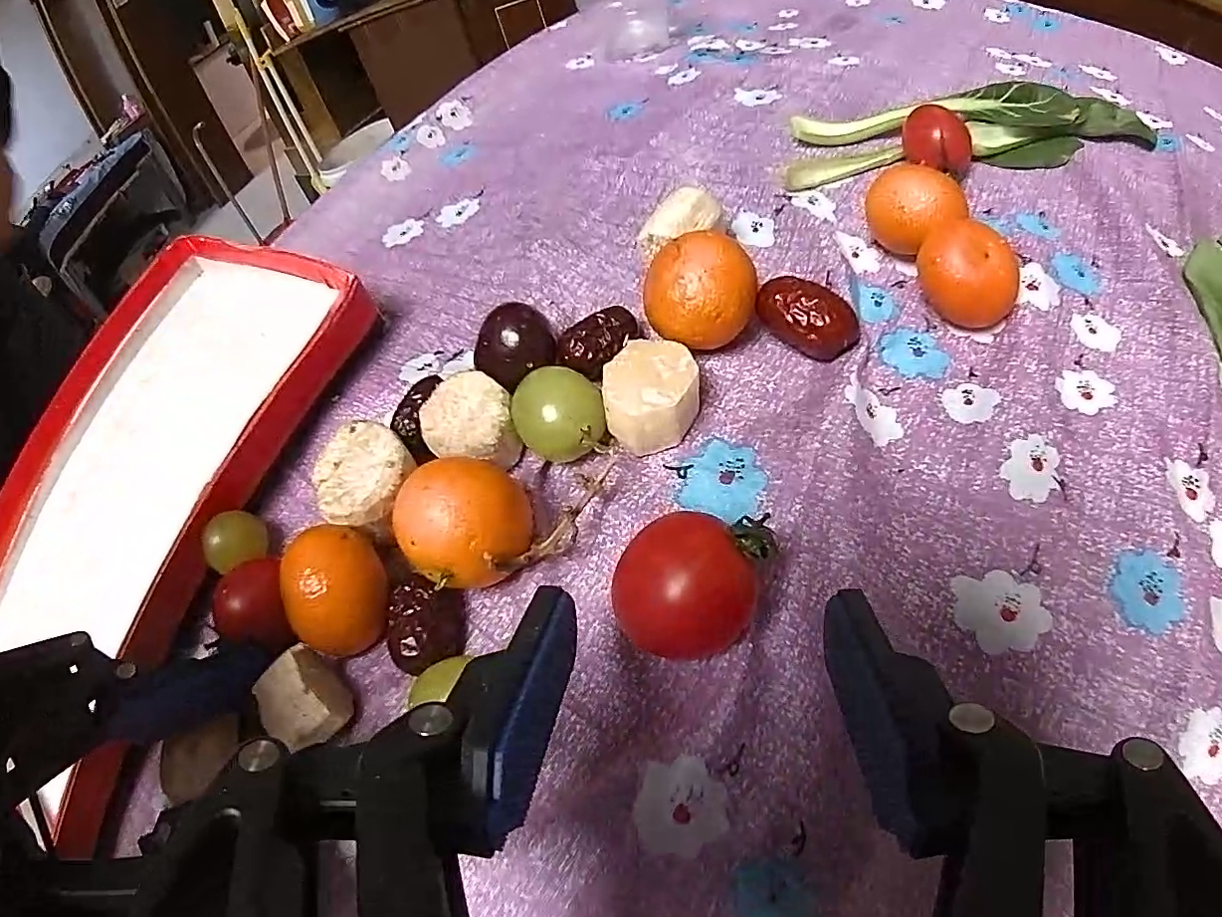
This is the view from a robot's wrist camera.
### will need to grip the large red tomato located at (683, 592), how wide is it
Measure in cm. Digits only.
3.1

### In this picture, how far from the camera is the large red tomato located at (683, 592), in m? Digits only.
0.123

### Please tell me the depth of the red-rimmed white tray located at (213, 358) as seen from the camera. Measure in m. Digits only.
0.232

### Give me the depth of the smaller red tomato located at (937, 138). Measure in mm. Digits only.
211

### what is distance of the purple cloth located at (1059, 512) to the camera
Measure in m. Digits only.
0.140

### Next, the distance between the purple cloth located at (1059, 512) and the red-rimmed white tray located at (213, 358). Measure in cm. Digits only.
35.2

